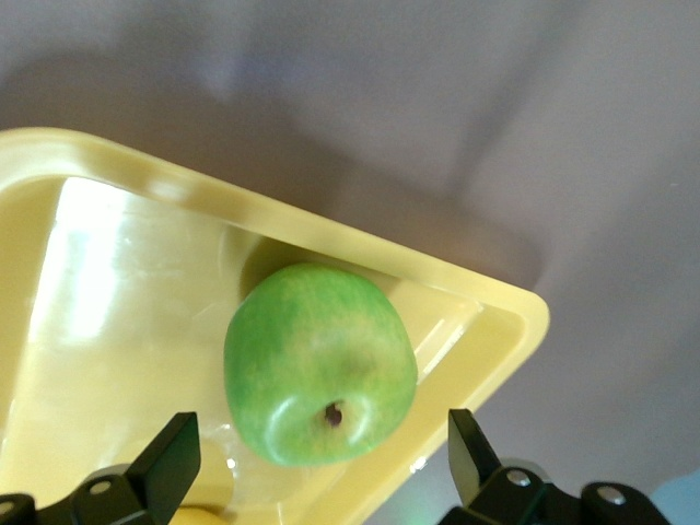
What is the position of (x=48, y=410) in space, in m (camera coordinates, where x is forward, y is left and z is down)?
(0.210, 0.152, 0.073)

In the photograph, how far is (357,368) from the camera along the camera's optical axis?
0.514 ft

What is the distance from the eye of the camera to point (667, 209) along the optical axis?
247 millimetres

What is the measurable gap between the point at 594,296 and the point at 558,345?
0.153ft

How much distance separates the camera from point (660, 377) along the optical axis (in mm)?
388

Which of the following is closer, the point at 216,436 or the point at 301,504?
the point at 216,436

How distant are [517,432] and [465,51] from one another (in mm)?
336

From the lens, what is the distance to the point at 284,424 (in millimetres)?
156

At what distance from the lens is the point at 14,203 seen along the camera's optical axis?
128 mm

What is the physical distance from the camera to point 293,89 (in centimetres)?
15.3

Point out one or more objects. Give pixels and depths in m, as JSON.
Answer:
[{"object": "apple", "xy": [319, 363], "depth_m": 0.153}]

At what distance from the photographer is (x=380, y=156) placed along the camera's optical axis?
17.8 cm

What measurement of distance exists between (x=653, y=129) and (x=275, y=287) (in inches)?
7.84

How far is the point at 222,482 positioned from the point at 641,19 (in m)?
0.355

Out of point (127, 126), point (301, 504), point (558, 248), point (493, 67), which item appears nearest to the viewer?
point (127, 126)

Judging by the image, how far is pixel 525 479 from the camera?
0.335 feet

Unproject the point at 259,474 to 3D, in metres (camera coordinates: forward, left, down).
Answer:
(0.305, 0.067, 0.152)

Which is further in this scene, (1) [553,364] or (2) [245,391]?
(1) [553,364]
